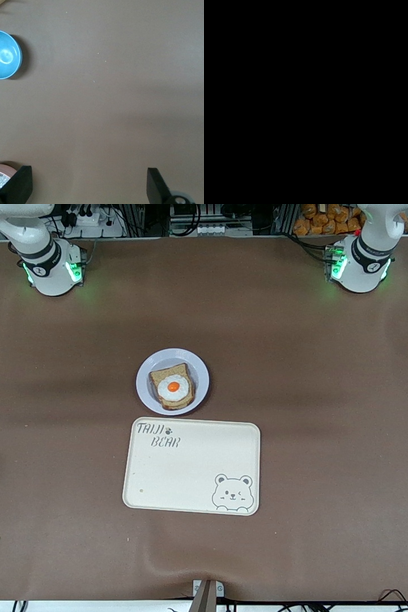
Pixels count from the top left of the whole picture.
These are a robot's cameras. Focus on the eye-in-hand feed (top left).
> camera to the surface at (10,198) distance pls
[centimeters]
11.8 cm
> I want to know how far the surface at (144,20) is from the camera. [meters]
0.573 m
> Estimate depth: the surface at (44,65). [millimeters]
603 mm
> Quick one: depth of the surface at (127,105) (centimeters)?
62.1 cm
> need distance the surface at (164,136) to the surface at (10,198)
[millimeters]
587 mm
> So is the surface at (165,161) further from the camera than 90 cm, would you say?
no
